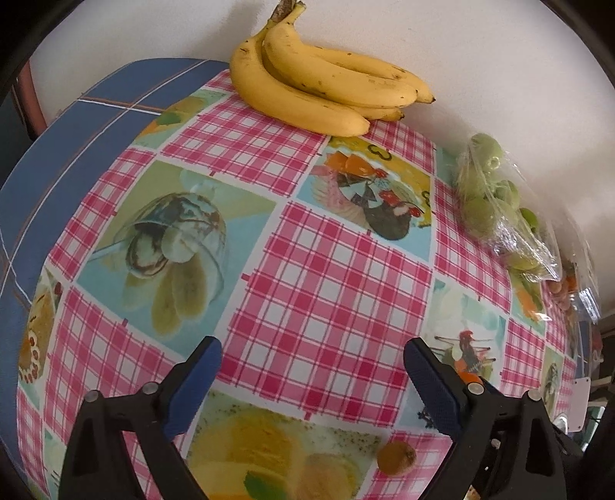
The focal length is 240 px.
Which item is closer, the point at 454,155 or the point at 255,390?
the point at 255,390

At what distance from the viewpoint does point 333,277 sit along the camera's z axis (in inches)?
5.95

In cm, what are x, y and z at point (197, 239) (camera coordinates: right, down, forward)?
(-7.3, -2.0, 13.7)

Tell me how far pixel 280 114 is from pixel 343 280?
159 mm

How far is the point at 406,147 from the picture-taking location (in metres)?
0.229

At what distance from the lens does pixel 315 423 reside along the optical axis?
118mm

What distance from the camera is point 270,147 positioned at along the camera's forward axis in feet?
0.581

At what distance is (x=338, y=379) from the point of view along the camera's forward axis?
0.429 ft

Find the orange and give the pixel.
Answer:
(467,375)

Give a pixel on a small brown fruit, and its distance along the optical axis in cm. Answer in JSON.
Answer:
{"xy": [396, 456], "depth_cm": 10.2}

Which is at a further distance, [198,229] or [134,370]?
[198,229]

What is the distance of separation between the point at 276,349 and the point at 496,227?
0.207 meters

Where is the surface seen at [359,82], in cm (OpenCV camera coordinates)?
(4.1, -16.3, 15.3)

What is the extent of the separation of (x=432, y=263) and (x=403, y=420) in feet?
0.403

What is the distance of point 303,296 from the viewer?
0.142 meters

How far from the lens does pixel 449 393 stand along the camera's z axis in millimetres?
66

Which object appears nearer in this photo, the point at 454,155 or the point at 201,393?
the point at 201,393

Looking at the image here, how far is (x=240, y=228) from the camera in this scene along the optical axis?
146mm

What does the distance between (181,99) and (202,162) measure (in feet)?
0.406
